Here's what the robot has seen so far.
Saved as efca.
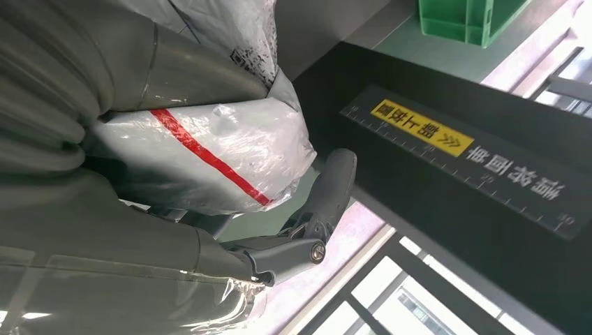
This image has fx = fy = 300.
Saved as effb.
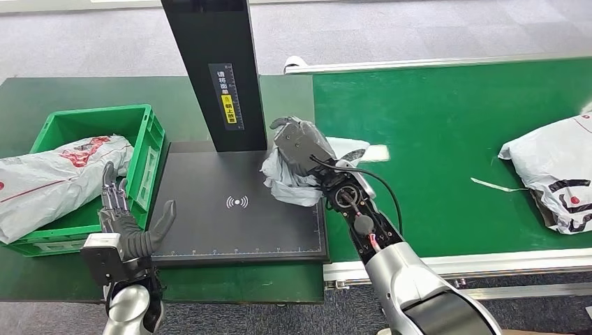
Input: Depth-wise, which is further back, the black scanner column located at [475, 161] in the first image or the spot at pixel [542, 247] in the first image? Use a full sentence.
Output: Measured from the camera, the farther of the black scanner column located at [475, 161] in the first image and the spot at pixel [542, 247] in the first image is the black scanner column located at [475, 161] in the first image.
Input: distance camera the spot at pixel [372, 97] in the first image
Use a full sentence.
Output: The image puts the spot at pixel [372, 97] in the first image at a depth of 12.4 inches.
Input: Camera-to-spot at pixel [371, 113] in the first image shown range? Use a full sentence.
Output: The depth of the spot at pixel [371, 113] in the first image shown is 11.9 inches.
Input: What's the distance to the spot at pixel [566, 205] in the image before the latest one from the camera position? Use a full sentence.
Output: The range from the camera to the spot at pixel [566, 205] in the image before the latest one is 7.6 inches.
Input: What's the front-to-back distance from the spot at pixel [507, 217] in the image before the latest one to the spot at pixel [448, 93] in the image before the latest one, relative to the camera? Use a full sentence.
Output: The difference in camera distance, the spot at pixel [448, 93] in the image before the latest one minus the spot at pixel [507, 217] in the image before the latest one, is 3.3 inches.
